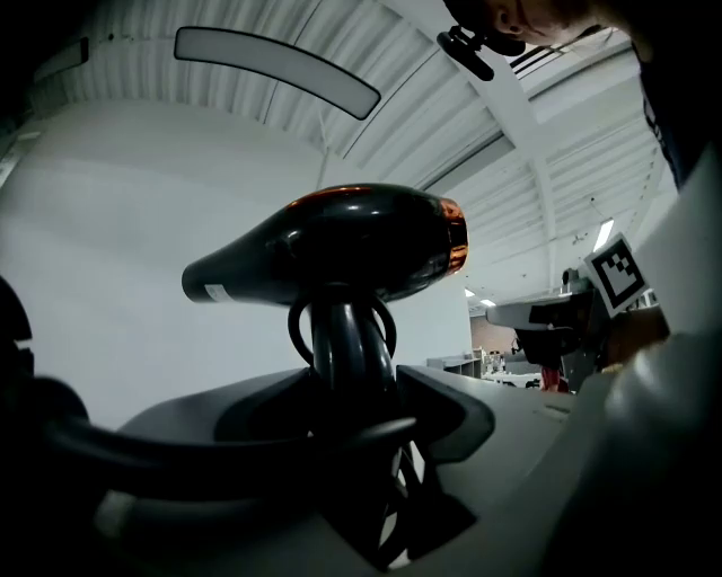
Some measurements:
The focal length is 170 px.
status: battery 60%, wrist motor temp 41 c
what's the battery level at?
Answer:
it's at 60%.
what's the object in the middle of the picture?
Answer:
it's a black hair dryer with shiny copper-orange trim.
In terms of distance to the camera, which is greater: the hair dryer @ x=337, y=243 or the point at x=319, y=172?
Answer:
the point at x=319, y=172
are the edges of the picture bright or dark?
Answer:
the corners are mostly dark, with heavy black shading around the edges.
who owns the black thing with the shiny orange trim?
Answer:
i can't tell who owns it from the photo.
